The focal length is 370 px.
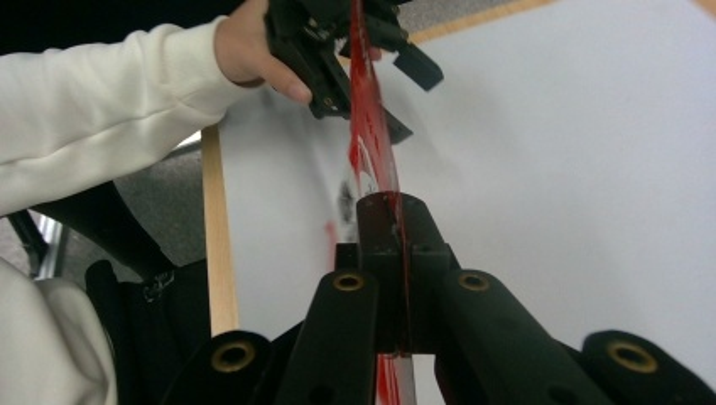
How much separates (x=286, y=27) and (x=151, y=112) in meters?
0.161

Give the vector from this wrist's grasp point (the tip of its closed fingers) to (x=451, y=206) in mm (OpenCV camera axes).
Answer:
(71, -3, 199)

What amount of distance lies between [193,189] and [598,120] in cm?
111.6

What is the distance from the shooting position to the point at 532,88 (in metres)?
0.352

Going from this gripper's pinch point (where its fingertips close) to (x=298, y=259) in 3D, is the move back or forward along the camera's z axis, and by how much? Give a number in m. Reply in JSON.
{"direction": "forward", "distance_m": 0.198}

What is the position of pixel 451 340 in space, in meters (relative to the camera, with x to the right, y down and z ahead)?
(0.017, 0.024, 0.064)

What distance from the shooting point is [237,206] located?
0.343m

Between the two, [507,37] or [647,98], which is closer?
[647,98]

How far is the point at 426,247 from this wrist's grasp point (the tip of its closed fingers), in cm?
3.1

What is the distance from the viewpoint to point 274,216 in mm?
332

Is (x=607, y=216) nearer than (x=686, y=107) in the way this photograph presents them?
Yes

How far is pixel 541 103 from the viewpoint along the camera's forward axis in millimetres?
343

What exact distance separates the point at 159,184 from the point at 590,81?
121.5 cm

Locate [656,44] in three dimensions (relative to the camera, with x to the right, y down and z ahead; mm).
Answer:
(289, -153, 353)

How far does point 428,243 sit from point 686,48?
425mm

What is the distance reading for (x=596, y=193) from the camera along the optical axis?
0.973ft

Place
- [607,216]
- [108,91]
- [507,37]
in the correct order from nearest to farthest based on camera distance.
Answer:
1. [607,216]
2. [108,91]
3. [507,37]

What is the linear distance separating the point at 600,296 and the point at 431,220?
238 millimetres

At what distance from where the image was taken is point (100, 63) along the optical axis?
308mm

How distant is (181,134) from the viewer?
353mm

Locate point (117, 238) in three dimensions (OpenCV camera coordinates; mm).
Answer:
(-327, 50, 497)

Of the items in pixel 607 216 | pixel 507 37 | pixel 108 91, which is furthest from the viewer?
pixel 507 37

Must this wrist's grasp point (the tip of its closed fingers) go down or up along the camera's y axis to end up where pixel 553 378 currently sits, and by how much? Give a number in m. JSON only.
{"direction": "down", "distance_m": 0.017}

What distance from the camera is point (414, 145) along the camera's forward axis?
0.344 metres

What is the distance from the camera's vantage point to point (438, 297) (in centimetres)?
7.3

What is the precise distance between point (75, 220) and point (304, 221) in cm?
32.5

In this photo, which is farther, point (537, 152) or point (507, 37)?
point (507, 37)
